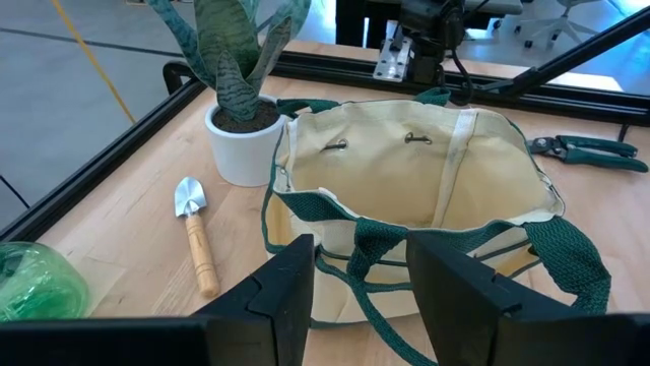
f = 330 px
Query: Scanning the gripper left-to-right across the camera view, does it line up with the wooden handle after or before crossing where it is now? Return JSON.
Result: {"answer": "before"}
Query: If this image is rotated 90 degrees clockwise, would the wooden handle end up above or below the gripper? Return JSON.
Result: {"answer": "above"}
